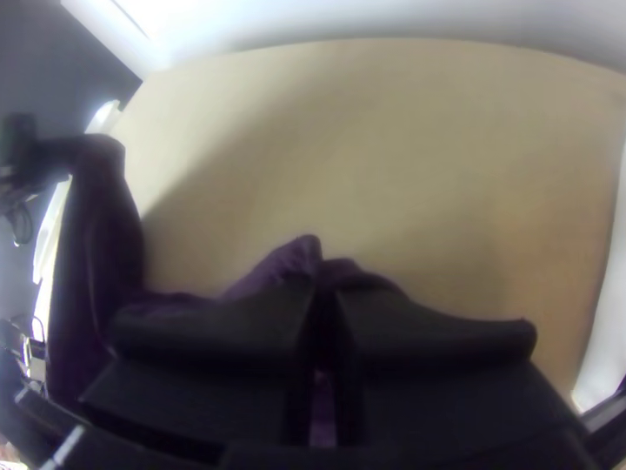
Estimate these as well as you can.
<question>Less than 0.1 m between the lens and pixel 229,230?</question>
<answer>no</answer>
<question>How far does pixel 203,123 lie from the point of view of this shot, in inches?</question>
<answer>approximately 13.6 in</answer>
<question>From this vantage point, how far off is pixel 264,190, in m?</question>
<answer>approximately 0.251 m</answer>
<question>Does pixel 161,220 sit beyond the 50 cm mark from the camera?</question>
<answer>no</answer>
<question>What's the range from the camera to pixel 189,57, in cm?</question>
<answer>approximately 86.0 cm</answer>
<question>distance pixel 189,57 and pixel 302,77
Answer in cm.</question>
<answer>approximately 85.3 cm</answer>
